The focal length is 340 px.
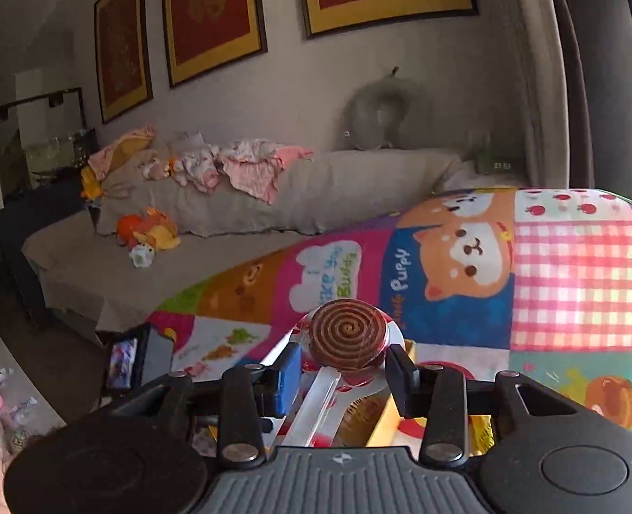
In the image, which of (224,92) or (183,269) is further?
(224,92)

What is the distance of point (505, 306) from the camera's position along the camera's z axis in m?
0.42

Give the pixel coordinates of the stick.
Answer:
(314, 409)

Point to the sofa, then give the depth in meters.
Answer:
[245, 216], 1.427 meters

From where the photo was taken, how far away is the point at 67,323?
163.4 centimetres

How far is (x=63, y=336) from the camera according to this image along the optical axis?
66.99 inches

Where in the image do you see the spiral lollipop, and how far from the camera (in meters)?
(347, 340), 0.135 meters

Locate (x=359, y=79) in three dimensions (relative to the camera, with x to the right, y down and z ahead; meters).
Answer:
(0.161, -0.693, 1.221)

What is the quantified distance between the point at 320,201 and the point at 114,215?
145.2 cm

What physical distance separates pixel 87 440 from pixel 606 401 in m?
0.48

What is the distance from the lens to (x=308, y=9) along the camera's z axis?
3.888 ft

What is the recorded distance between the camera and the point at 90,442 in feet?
0.17

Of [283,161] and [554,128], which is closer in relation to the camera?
[554,128]

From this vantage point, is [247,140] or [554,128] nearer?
[554,128]

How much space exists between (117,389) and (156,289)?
938mm

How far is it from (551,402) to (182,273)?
48.70 inches

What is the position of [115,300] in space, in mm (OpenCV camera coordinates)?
(-715, 147, 1075)

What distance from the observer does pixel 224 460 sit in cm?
5.4

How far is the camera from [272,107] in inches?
56.68

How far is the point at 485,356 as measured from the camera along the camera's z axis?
1.370 ft
